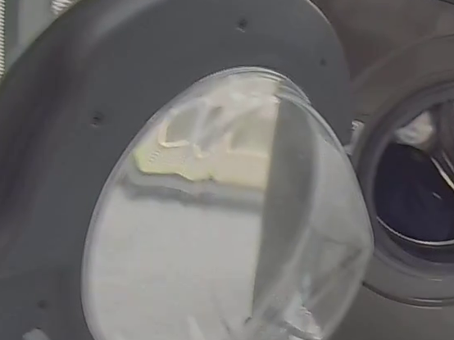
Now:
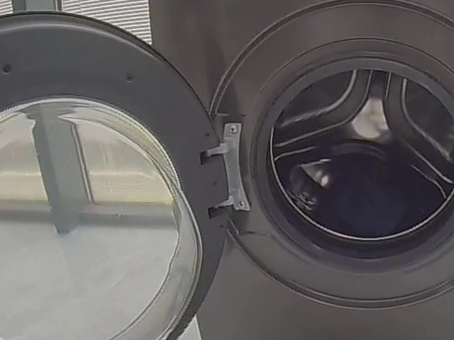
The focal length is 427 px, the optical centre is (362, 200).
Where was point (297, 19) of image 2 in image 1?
[447, 39]
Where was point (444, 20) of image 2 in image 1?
out of view
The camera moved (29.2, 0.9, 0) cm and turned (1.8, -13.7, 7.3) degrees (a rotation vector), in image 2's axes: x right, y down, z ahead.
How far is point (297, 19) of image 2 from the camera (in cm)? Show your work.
In image 1: (447, 39)
Lens distortion: too large to triangulate
Estimated depth ≈ 50.8 cm
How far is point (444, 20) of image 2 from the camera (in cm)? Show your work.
In image 1: out of view, so can't triangulate
Estimated depth ≈ 50.0 cm
